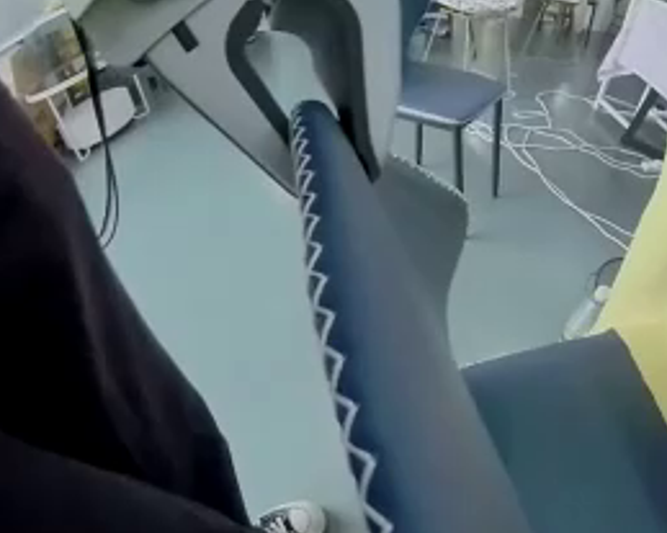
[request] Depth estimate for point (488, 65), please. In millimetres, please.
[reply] About 2594 millimetres.
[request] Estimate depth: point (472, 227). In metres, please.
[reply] I'd say 1.404 metres.
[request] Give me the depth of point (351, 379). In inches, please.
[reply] The depth is 3.8 inches.
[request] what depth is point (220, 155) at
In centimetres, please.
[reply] Estimated at 206.9 centimetres.
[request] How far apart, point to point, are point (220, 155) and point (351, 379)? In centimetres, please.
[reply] About 212.6 centimetres apart.
